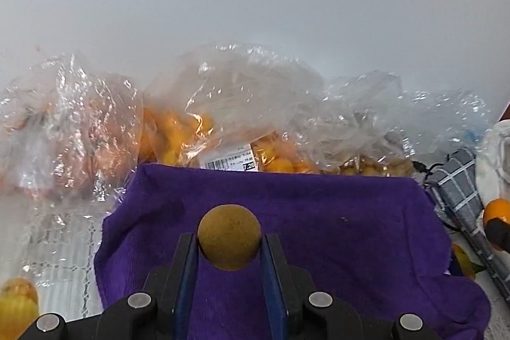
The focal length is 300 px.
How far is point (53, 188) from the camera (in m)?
0.25
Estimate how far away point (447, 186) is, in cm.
33.4
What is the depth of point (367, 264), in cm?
27.1
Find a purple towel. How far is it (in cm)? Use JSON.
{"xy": [332, 246], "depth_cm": 28.3}
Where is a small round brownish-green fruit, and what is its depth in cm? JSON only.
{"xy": [228, 239], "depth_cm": 11.2}
